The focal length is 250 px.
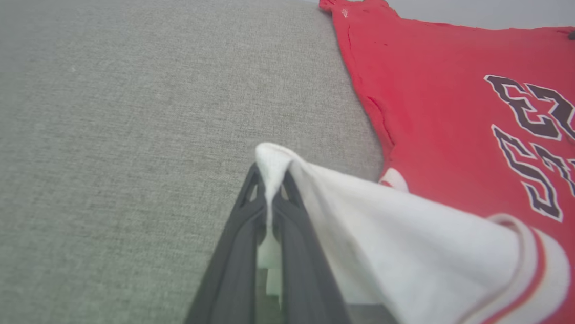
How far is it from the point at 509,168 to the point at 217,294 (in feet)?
0.650

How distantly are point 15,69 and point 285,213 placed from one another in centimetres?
22.6

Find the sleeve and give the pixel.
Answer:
(412, 261)

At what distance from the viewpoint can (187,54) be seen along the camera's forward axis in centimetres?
19.2

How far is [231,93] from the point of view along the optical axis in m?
0.171

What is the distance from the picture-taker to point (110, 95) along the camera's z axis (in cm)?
15.4

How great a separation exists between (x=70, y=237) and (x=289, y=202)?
10.3cm

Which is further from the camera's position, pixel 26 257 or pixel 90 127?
pixel 90 127

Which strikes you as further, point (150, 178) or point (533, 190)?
point (533, 190)

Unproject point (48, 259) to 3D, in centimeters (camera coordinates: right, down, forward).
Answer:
(-10.2, 4.2, 10.0)

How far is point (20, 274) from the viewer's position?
9.6cm

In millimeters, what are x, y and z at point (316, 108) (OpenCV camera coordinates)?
(21, -38, 175)

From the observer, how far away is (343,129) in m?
0.167

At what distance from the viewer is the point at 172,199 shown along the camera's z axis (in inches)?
4.81

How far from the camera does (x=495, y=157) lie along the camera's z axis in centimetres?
17.0

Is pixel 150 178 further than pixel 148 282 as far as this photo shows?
Yes

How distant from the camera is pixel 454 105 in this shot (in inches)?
7.88

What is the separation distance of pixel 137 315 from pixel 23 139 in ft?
0.387
